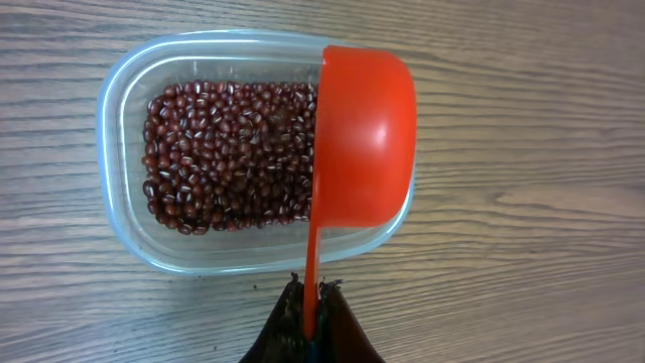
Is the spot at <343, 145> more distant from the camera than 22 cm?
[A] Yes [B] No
[B]
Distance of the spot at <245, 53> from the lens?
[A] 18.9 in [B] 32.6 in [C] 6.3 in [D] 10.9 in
[C]
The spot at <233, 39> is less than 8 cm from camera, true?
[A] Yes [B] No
[B]
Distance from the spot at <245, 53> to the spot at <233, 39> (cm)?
1.0 cm.
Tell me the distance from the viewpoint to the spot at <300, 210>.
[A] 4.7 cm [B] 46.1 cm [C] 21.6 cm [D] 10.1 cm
[C]
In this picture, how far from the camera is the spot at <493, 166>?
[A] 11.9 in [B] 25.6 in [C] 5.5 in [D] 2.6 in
[A]
